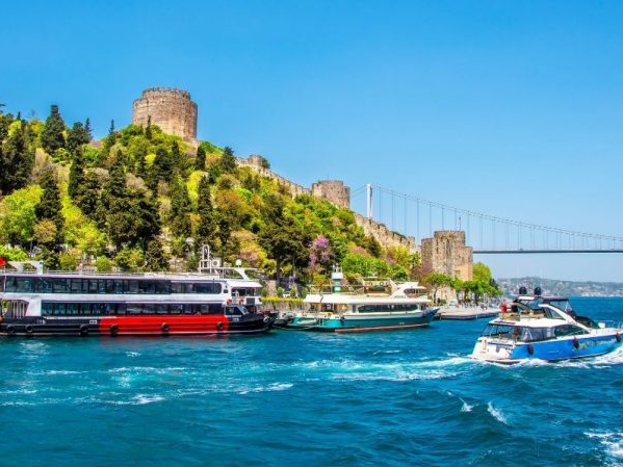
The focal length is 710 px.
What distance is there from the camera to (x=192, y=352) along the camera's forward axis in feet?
147

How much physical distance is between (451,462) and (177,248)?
5778cm

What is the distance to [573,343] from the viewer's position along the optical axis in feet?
140

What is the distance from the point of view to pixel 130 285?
5474 centimetres

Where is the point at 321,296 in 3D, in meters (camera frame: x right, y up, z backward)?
(0.96, -5.84, -65.62)

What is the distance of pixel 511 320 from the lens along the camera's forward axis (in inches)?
1685

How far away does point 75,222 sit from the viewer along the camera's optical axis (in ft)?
248

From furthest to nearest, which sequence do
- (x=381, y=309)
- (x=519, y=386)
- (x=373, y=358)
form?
(x=381, y=309)
(x=373, y=358)
(x=519, y=386)

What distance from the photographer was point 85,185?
79.5 metres

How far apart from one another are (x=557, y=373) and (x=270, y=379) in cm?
1550

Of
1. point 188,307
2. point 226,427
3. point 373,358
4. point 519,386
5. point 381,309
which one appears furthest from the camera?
point 381,309

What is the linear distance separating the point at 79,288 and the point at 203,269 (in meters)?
13.7

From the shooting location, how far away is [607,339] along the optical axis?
4584cm

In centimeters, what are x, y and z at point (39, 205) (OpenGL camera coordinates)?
(-2726, 281, -7147)

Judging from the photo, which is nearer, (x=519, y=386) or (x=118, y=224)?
(x=519, y=386)

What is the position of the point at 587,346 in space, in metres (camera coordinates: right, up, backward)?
(16.99, -6.99, -43.94)

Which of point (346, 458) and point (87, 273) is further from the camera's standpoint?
point (87, 273)

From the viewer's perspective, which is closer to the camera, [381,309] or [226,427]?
[226,427]

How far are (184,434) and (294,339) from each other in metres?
31.5

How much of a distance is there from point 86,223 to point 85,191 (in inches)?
171

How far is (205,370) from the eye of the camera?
3658 cm

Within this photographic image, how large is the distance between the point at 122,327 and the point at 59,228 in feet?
72.6

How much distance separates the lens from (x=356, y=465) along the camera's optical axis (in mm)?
20776
